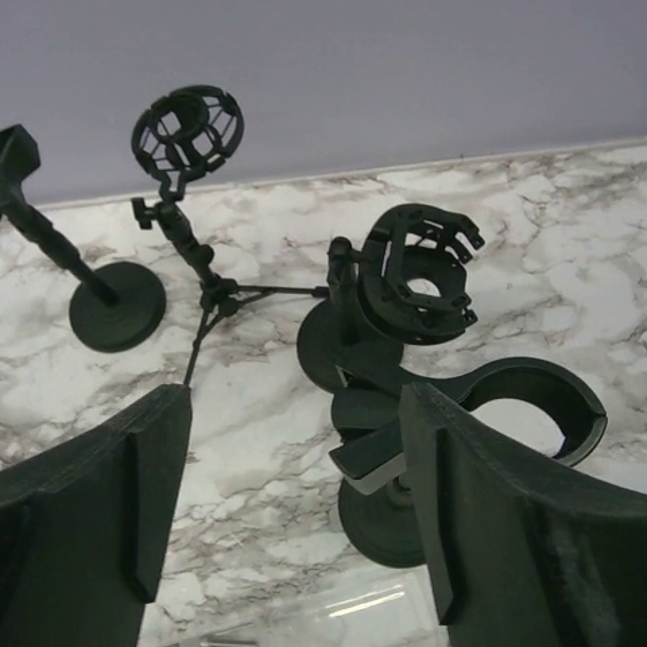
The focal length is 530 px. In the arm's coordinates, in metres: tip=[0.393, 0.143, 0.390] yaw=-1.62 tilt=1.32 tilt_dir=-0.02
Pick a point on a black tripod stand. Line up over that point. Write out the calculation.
Black tripod stand: pixel (188, 134)
Going straight down, the gripper lands at: (358, 523)
Offset right in the picture ≈ -0.117 m
Offset up in the picture ≈ 0.286 m
Picture right, in the arm's axes = (cos(yaw), sin(yaw)) = (cos(-1.62), sin(-1.62)) = (-0.049, -0.999)
Picture up, in the arm's axes = (-sin(yaw), cos(yaw)) = (0.999, -0.049)
Move = offset right × picture right + offset up × picture up = -0.117 × (-0.049, -0.999) + 0.286 × (0.999, -0.049) = (0.291, 0.103) m
Goal = tip + move = (0.393, 0.143) + (0.291, 0.103) = (0.684, 0.246) m
Length of the move = √(0.291² + 0.103²) = 0.309 m
Already lined up (within 0.02 m)? 0.309 ≥ 0.02, so no
